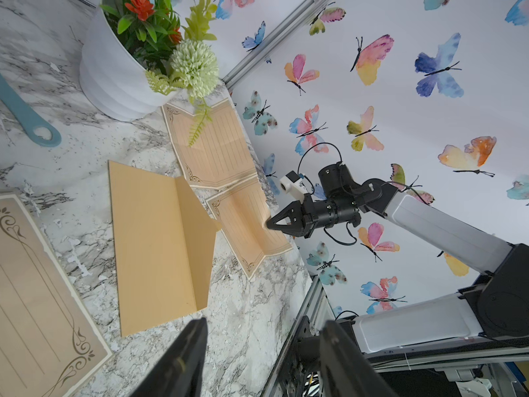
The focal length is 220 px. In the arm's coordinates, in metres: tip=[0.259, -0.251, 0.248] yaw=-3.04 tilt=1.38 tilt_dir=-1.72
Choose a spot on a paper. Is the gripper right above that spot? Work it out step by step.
Paper: at (23, 343)
Going straight down, the gripper lands at: (50, 388)
Error right in the picture ~ -0.036 m
Error up in the picture ~ 0.026 m
Picture right, in the arm's axes = (cos(yaw), sin(yaw)) = (cos(-3.04), sin(-3.04)) = (-0.995, -0.101)
Picture up, in the arm's axes = (-sin(yaw), cos(yaw)) = (0.101, -0.995)
Move = error right * picture right + error up * picture up = -0.036 * (-0.995, -0.101) + 0.026 * (0.101, -0.995) = (0.038, -0.022) m
Goal = tip + move = (0.259, -0.251) + (0.038, -0.022) = (0.297, -0.273) m
Distance to move = sqrt(0.038**2 + (-0.022)**2) = 0.044 m
Lined up (within 0.02 m)? 0.044 >= 0.02, so no
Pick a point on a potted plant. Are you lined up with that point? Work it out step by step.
Potted plant: at (140, 60)
Going straight down, the gripper lands at: (50, 388)
Error right in the picture ~ -0.115 m, ignoring height (the point only appears right of the landing spot because of the viewpoint)
Error up in the picture ~ 0.308 m
Picture right, in the arm's axes = (cos(yaw), sin(yaw)) = (cos(-3.04), sin(-3.04)) = (-0.995, -0.101)
Picture up, in the arm's axes = (-sin(yaw), cos(yaw)) = (0.101, -0.995)
Move = error right * picture right + error up * picture up = -0.115 * (-0.995, -0.101) + 0.308 * (0.101, -0.995) = (0.146, -0.295) m
Goal = tip + move = (0.259, -0.251) + (0.146, -0.295) = (0.405, -0.546) m
Distance to move = sqrt(0.146**2 + (-0.295)**2) = 0.329 m
Lined up (within 0.02 m)? 0.329 >= 0.02, so no
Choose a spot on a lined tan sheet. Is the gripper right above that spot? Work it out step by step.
Lined tan sheet: at (239, 207)
Going straight down, the gripper lands at: (50, 388)
Error right in the picture ~ 0.182 m
Error up in the picture ~ 0.328 m
Picture right, in the arm's axes = (cos(yaw), sin(yaw)) = (cos(-3.04), sin(-3.04)) = (-0.995, -0.101)
Picture up, in the arm's axes = (-sin(yaw), cos(yaw)) = (0.101, -0.995)
Move = error right * picture right + error up * picture up = 0.182 * (-0.995, -0.101) + 0.328 * (0.101, -0.995) = (-0.148, -0.345) m
Goal = tip + move = (0.259, -0.251) + (-0.148, -0.345) = (0.111, -0.596) m
Distance to move = sqrt((-0.148)**2 + (-0.345)**2) = 0.375 m
Lined up (within 0.02 m)? 0.375 >= 0.02, so no
